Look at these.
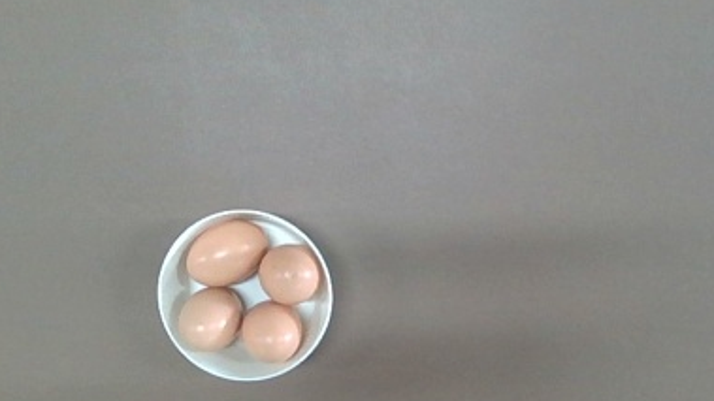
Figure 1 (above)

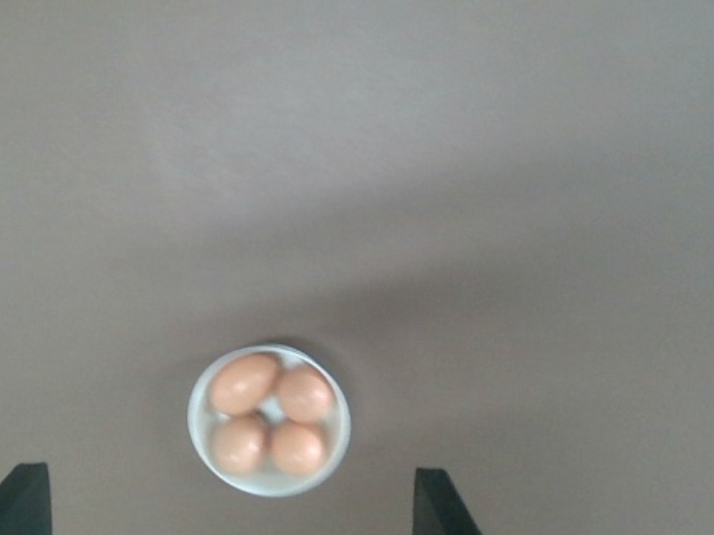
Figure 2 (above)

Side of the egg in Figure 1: left.
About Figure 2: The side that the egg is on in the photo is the left.
